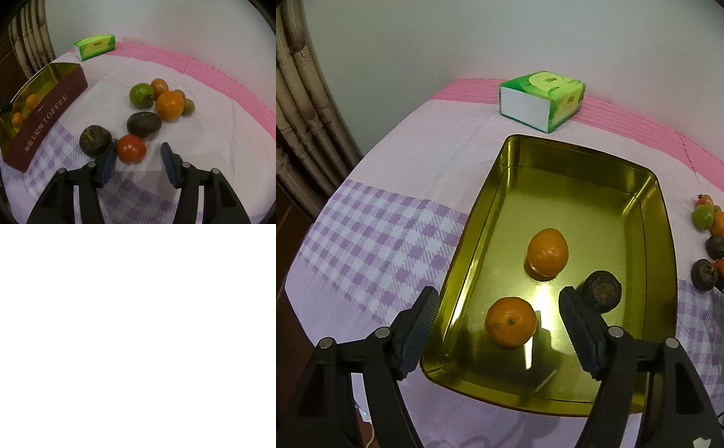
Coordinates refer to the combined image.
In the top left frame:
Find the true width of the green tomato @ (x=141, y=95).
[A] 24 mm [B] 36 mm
[B]
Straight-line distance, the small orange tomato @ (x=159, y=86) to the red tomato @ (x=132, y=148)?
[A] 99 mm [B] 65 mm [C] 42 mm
[A]
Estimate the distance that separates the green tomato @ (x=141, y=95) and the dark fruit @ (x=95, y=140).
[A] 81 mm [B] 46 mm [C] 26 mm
[A]
